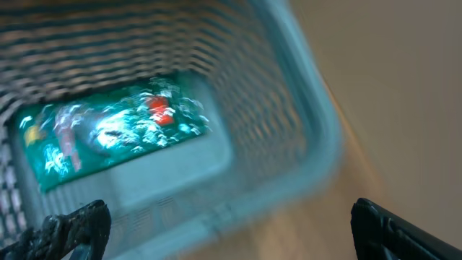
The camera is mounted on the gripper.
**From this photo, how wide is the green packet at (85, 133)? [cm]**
13 cm

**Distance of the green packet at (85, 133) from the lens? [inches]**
16 in

